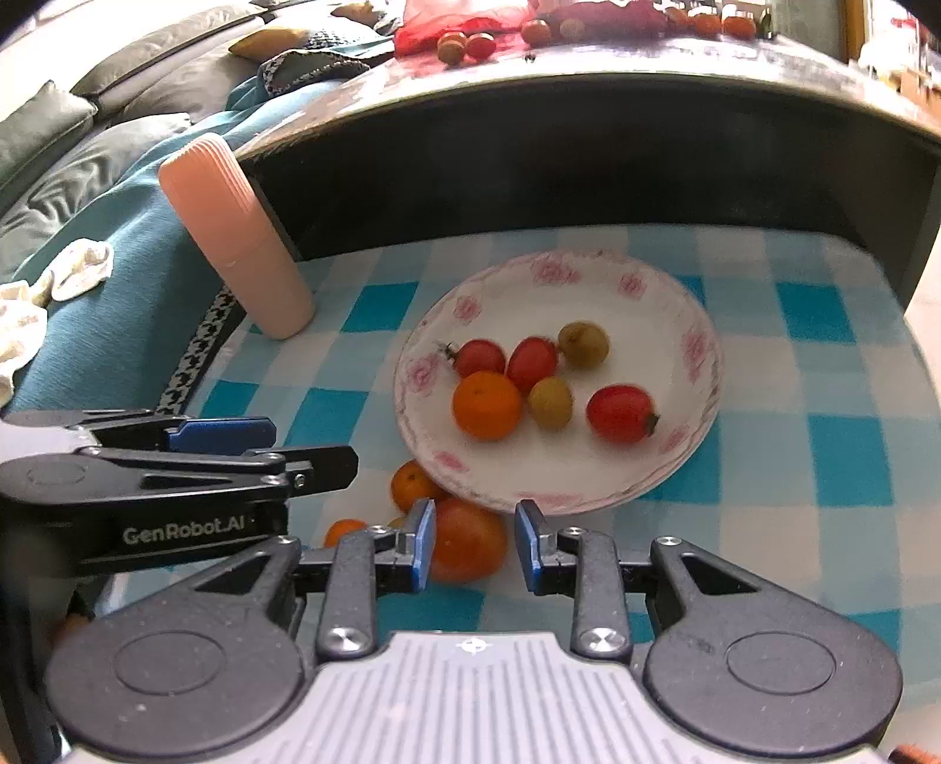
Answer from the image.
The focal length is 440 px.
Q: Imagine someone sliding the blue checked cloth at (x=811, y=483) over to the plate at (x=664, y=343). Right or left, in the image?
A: Left
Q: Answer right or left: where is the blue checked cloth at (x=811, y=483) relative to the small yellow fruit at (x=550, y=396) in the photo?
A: Right
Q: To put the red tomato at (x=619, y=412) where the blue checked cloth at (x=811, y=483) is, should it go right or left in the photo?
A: Right
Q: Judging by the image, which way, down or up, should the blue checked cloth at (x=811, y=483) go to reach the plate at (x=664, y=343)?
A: Up
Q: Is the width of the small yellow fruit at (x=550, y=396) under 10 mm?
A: No
